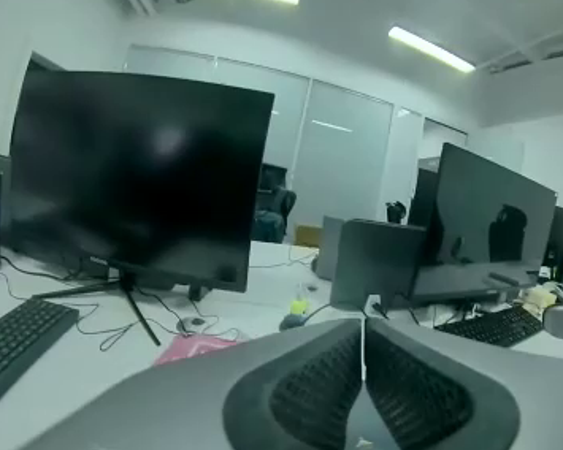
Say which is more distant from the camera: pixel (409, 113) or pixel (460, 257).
pixel (409, 113)
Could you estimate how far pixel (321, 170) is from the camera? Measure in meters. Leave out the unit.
3.13
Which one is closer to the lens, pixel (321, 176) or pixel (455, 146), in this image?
pixel (455, 146)
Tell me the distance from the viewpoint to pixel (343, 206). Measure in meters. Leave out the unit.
3.21
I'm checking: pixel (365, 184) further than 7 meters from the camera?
No
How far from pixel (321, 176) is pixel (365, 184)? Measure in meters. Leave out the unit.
0.64
